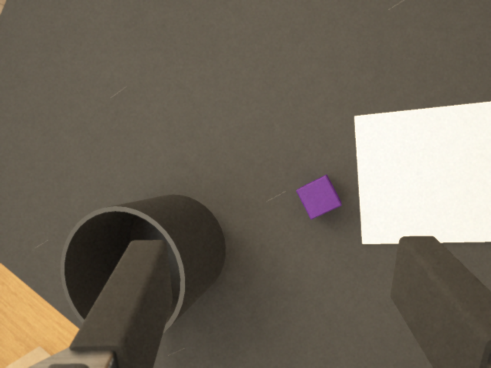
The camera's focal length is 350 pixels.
claw tip to the block at pixel column 319, row 197 distance (inches): 6.1
the tile at pixel column 425, row 174 approach-axis distance ahead of gripper (inches): 5.9
gripper move toward the spot at column 105, row 271 (inches; use signs: + is left and up and forward): 4.7, -4.0, 5.9
the tile at pixel column 425, row 174 side relative to gripper (left/right): right
